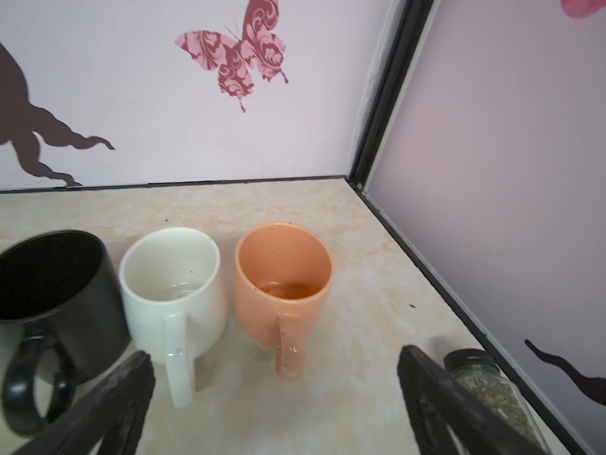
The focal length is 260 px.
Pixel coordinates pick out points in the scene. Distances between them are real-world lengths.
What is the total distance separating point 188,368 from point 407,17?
541mm

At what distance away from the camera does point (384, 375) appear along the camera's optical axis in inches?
10.61

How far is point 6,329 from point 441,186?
0.509 metres

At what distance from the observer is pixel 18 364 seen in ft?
0.467

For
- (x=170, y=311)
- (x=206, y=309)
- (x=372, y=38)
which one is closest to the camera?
(x=170, y=311)

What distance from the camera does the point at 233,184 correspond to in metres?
0.460

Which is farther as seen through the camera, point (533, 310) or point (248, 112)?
point (248, 112)

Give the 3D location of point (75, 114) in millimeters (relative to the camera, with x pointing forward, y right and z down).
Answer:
(352, -356, -166)

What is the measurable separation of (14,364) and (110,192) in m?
0.304

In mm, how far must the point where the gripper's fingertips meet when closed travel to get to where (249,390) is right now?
168

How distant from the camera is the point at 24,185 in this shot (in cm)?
36.6

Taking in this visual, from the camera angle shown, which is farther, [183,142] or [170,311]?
[183,142]

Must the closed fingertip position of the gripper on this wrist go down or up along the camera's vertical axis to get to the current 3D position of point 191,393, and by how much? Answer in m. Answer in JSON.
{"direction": "down", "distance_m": 0.070}

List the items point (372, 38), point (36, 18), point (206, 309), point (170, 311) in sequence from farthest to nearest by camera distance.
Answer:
point (372, 38), point (36, 18), point (206, 309), point (170, 311)

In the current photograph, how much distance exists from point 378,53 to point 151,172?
1.522 feet

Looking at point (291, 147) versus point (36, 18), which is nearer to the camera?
point (36, 18)

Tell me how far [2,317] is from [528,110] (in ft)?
1.749

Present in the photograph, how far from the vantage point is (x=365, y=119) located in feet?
1.753

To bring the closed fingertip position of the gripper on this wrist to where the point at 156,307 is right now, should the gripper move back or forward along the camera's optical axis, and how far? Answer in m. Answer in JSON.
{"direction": "forward", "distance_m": 0.084}

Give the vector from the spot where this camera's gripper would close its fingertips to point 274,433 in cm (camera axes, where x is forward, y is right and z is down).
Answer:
(11.8, -1.2, 11.1)

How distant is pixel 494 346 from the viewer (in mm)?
377

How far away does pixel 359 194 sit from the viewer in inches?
21.92

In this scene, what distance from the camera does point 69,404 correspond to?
0.598 ft

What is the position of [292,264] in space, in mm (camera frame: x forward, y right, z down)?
(285, -13, 38)

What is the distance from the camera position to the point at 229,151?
473 millimetres

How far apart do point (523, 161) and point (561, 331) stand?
180mm

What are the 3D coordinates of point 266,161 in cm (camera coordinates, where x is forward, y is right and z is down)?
(50.9, -7.7, -12.7)
